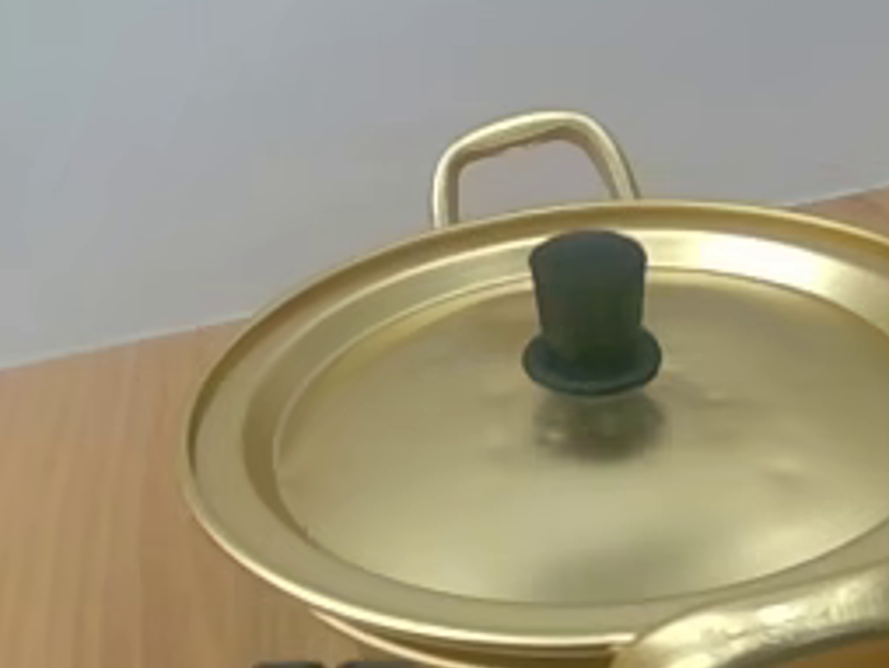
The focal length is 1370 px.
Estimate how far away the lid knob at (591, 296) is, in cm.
27.2
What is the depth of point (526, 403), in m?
0.274
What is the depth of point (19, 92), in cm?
42.9
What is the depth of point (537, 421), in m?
0.268
